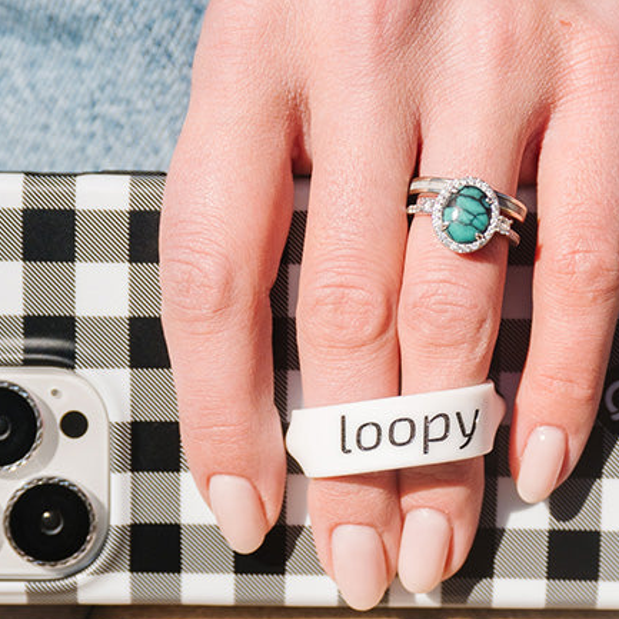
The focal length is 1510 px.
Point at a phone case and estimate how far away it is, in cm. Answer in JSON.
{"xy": [159, 522], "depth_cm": 27.8}
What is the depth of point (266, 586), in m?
0.274
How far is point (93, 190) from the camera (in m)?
0.272
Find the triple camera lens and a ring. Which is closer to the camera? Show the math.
Triple camera lens: at (29, 508), depth ≈ 28.0 cm
Ring: at (465, 210), depth ≈ 24.1 cm
Compare the depths: 24.1 < 28.0
Closer to the camera: ring
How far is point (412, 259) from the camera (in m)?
0.247
